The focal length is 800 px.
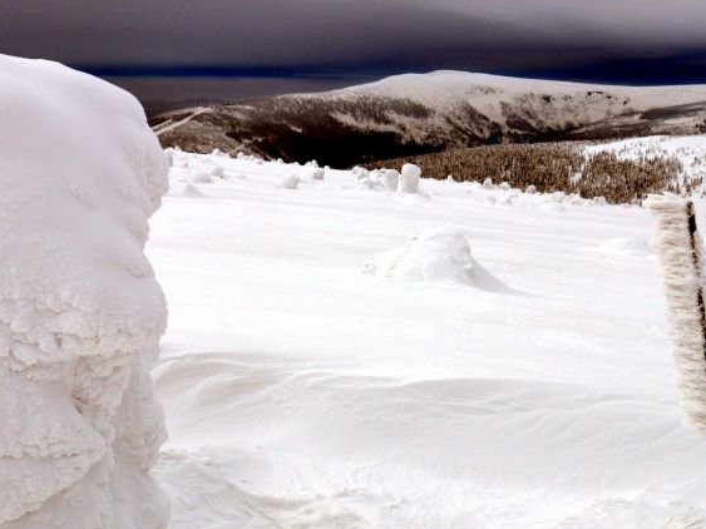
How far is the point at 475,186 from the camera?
20196 mm

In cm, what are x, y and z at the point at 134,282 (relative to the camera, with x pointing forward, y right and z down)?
(254, -69, 6)

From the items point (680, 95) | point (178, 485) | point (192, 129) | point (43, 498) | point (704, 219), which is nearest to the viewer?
point (43, 498)

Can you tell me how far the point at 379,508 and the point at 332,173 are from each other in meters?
16.5

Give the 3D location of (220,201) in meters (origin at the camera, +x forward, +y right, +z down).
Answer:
(12.34, -2.04, -0.97)

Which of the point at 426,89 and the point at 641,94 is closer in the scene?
the point at 426,89

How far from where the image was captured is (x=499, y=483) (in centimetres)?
407

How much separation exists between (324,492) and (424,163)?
28936mm

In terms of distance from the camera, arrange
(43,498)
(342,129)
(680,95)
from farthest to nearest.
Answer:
1. (680,95)
2. (342,129)
3. (43,498)

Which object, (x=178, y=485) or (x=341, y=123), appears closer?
(x=178, y=485)

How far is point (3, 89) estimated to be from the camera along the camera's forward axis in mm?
2469

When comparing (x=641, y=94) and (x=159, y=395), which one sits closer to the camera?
(x=159, y=395)

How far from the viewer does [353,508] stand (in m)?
3.57

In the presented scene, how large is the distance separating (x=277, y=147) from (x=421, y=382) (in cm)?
3576

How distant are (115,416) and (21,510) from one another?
1.87 ft

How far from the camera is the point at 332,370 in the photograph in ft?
16.0

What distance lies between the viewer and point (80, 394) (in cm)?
267

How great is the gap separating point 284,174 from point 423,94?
146 ft

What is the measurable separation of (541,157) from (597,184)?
602cm

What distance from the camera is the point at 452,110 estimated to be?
60079 millimetres

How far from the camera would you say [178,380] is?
15.8 ft

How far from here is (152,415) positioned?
3.08 metres

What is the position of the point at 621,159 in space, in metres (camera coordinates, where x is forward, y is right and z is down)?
(30.70, 10.22, -3.99)
